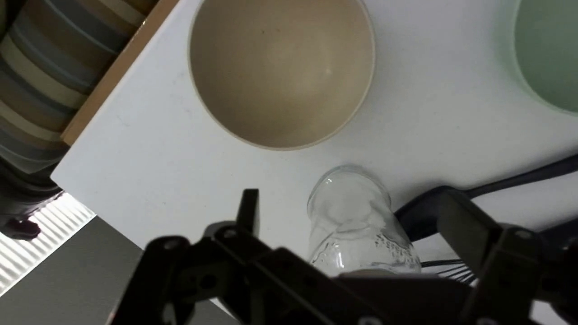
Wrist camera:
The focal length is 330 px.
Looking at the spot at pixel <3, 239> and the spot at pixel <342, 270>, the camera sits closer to the spot at pixel <342, 270>.
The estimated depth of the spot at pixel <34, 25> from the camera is 0.392 metres.
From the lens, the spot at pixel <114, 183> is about 0.398 metres away.
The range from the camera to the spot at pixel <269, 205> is 0.394 metres.
